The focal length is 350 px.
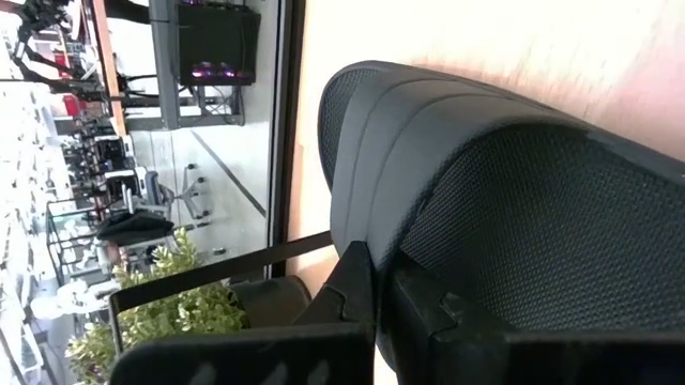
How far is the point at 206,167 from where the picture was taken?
11.668 ft

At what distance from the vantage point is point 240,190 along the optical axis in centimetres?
290.8

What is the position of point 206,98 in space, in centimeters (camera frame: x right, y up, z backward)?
(-106.0, 74.2, -262.2)

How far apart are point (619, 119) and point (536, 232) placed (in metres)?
0.06

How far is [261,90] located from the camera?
7.754ft

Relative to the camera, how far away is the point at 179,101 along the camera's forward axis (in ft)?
7.96

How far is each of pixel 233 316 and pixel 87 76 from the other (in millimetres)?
2871

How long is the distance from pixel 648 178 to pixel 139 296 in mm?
198

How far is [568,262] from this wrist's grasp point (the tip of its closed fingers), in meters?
0.08

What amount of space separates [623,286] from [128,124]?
2709mm

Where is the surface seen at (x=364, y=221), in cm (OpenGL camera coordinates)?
(0.6, -0.8, -10.6)

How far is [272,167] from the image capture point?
366 millimetres

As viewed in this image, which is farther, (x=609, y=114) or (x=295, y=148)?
(x=295, y=148)

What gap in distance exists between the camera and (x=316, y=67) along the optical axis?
0.988 feet

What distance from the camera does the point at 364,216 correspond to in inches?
4.20

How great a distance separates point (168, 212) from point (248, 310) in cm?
389.3

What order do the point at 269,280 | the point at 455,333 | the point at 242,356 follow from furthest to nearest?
the point at 269,280 > the point at 455,333 > the point at 242,356

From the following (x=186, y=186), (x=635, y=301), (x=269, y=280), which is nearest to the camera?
(x=635, y=301)

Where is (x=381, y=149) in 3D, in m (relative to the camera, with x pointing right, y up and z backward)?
(0.011, 0.014, -0.106)

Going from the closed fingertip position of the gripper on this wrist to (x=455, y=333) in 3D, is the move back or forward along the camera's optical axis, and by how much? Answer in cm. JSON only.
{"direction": "back", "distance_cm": 5.4}

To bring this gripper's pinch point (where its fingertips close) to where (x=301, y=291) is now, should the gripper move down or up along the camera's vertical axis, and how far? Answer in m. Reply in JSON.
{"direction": "down", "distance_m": 0.083}

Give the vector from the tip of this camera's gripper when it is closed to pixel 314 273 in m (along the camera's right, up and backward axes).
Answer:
(-0.043, -0.062, -0.256)

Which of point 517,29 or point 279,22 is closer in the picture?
point 517,29

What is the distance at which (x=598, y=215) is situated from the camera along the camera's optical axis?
0.12 m

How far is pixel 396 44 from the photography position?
223 mm

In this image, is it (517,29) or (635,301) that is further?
(517,29)

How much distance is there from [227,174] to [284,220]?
2924 millimetres
